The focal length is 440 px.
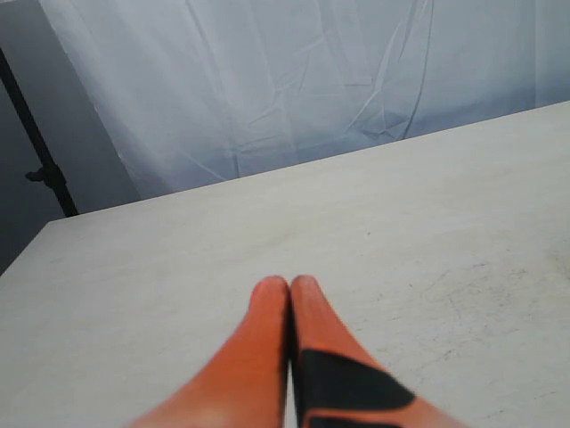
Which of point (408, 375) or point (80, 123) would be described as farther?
point (80, 123)

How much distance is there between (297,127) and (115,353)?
1.482ft

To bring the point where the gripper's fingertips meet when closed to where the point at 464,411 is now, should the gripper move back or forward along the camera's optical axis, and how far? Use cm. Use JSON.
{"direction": "forward", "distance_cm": 16.8}

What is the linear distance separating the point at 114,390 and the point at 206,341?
0.275ft

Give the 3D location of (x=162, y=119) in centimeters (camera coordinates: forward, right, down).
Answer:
(72.9, -20.0, -12.3)

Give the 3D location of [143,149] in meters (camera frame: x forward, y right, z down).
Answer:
(0.753, -0.239, -0.076)

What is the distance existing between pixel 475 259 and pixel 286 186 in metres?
0.297

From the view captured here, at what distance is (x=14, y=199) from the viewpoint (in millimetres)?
821

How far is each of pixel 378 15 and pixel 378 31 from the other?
23 mm

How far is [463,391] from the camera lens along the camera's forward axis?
0.299 meters

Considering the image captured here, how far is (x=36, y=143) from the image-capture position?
28.23 inches

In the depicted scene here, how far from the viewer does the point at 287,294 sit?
0.338 ft

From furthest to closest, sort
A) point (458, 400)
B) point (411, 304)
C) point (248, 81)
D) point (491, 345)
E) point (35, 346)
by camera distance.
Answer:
point (248, 81) > point (35, 346) > point (411, 304) > point (491, 345) > point (458, 400)

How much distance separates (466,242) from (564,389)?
6.65 inches

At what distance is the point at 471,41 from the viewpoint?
679 millimetres

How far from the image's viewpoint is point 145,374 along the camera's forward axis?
15.11 inches

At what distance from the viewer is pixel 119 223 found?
26.35 inches

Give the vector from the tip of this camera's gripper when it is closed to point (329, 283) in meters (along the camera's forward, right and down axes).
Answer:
(0.308, 0.043, 0.056)

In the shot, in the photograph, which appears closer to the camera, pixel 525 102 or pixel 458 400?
pixel 458 400

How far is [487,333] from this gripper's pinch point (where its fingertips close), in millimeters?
275

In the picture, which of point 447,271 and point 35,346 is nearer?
point 447,271

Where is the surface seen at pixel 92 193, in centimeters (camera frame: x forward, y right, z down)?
(80.3, -34.8, 0.0)

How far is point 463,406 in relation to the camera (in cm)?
29.1

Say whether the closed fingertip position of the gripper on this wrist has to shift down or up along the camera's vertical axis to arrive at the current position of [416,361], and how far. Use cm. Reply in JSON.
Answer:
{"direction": "down", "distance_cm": 9.3}

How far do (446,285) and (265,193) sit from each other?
0.311 meters

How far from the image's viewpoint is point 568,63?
697mm

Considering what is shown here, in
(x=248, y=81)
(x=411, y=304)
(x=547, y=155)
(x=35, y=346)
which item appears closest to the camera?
(x=411, y=304)
